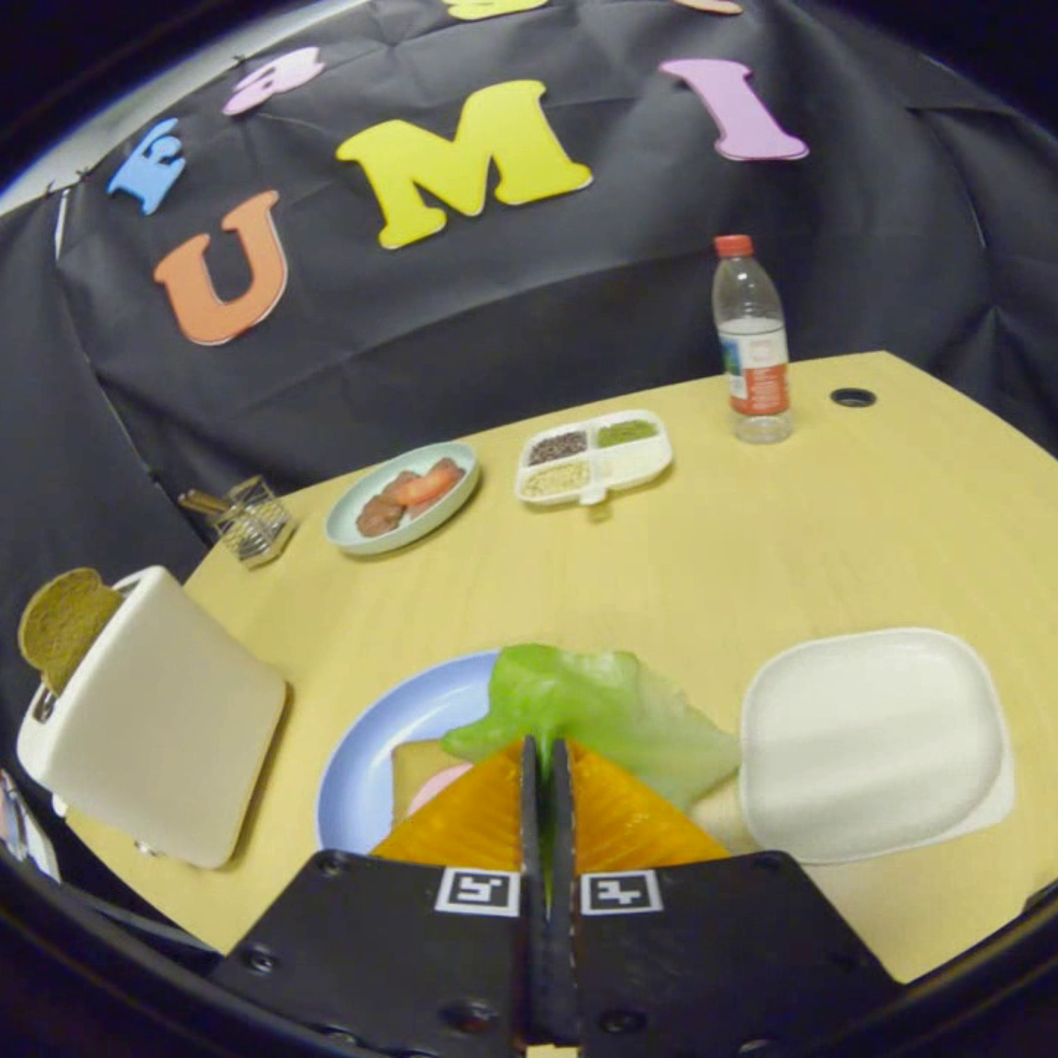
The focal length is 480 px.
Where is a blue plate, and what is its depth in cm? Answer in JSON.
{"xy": [432, 703], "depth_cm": 27.3}
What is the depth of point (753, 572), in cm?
30.6
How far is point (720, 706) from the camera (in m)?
0.230
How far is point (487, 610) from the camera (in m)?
0.353
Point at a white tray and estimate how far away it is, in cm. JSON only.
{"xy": [622, 465], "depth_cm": 44.9}
